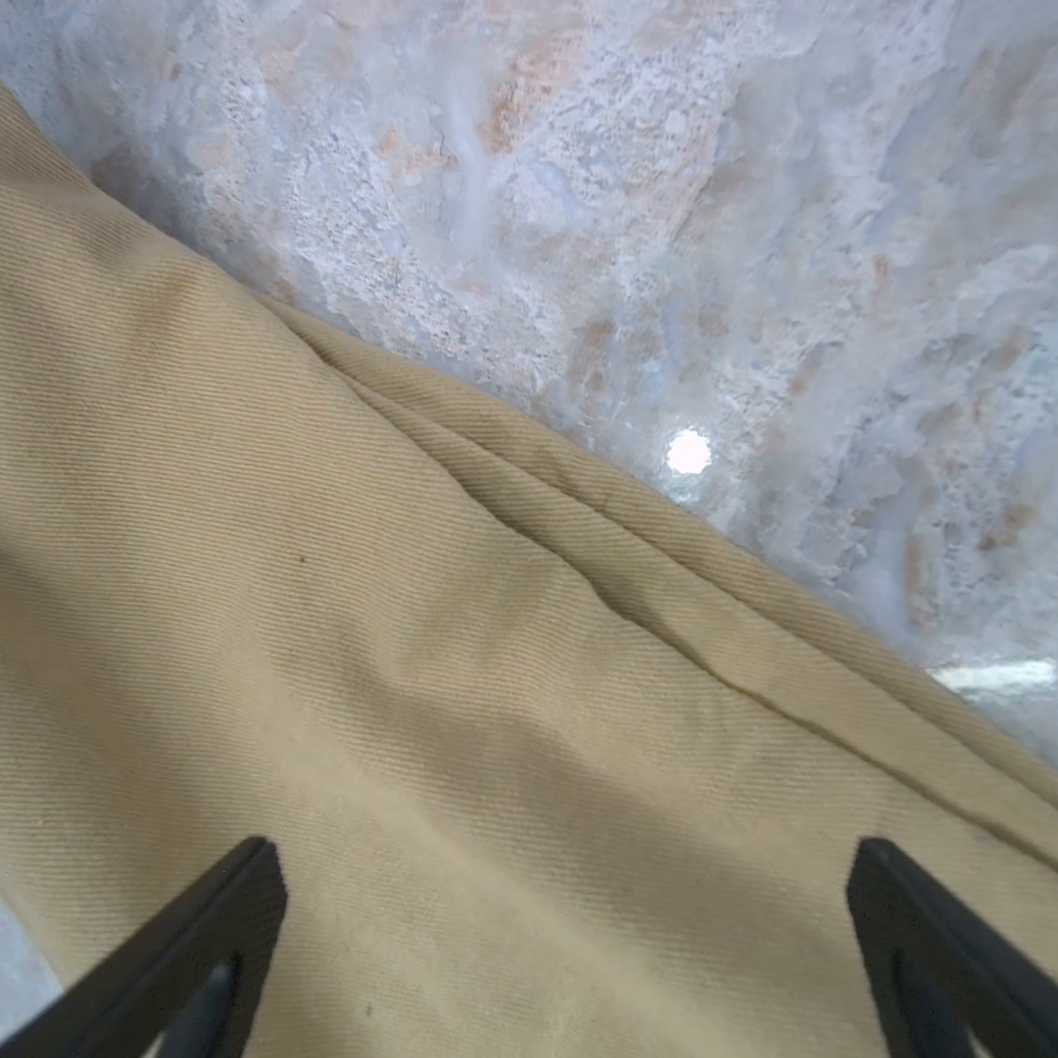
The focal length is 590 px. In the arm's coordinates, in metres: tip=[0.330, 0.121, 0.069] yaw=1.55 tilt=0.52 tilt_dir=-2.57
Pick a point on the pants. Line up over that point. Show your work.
Pants: at (315, 642)
Spot straight below the gripper: (646, 750)
Gap right in the image ≈ -0.087 m
Gap up in the image ≈ 0.019 m
Image right, in the arm's axes = (cos(yaw), sin(yaw)) = (cos(1.55), sin(1.55)) = (0.021, 1.000)
Image up, in the arm's axes = (-sin(yaw), cos(yaw)) = (-1.000, 0.021)
Move = gap right × image right + gap up × image up = -0.087 × (0.021, 1.000) + 0.019 × (-1.000, 0.021) = (-0.021, -0.087) m
Goal = tip + move = (0.330, 0.121) + (-0.021, -0.087) = (0.309, 0.034) m
Distance to move = √((-0.021)² + (-0.087)²) = 0.089 m
Lined up already (within 0.02 m)? 0.089 ≥ 0.02, so no
